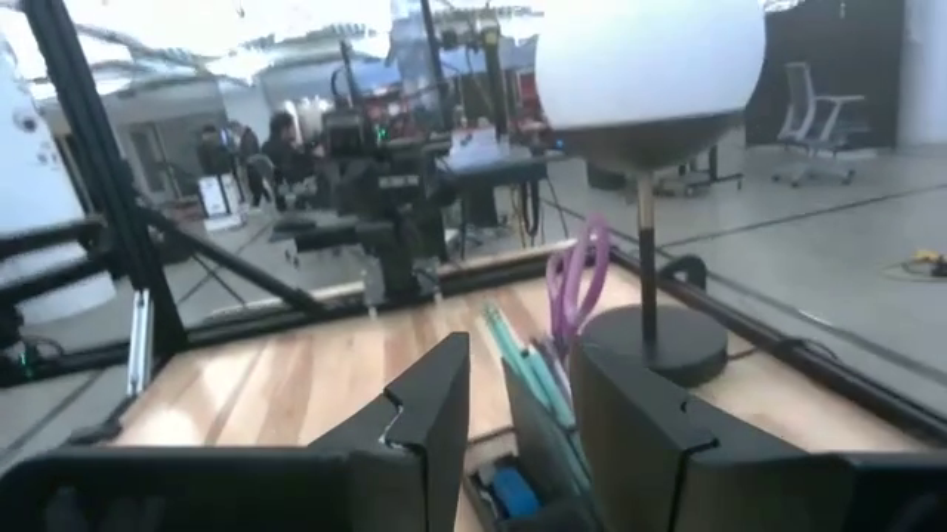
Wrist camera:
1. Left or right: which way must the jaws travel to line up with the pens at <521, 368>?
I'd say right.
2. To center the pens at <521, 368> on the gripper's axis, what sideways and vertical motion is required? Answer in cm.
You'd move 2.3 centimetres to the right and 13.4 centimetres down.
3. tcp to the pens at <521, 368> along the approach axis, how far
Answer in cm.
Approximately 20.5 centimetres.
